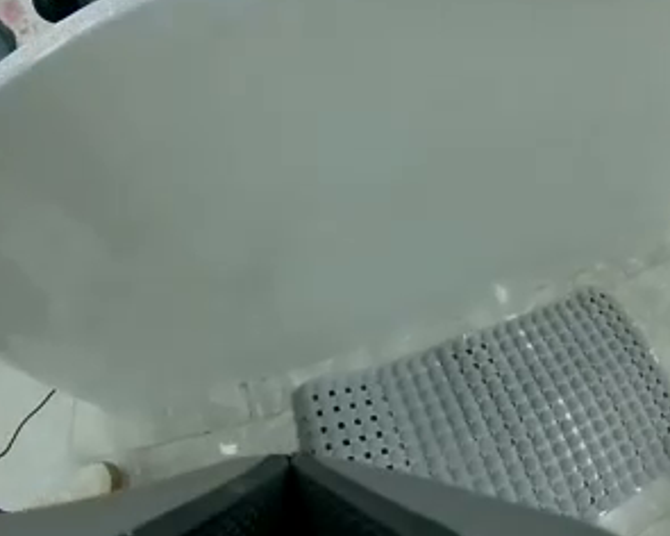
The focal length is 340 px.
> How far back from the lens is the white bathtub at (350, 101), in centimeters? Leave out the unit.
24.5
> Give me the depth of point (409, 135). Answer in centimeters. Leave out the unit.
28.2
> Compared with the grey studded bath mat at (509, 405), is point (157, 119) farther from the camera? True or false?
False
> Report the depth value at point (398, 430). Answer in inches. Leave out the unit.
20.9
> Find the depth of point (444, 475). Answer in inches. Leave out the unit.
18.9
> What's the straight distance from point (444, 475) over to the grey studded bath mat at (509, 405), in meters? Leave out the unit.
0.159
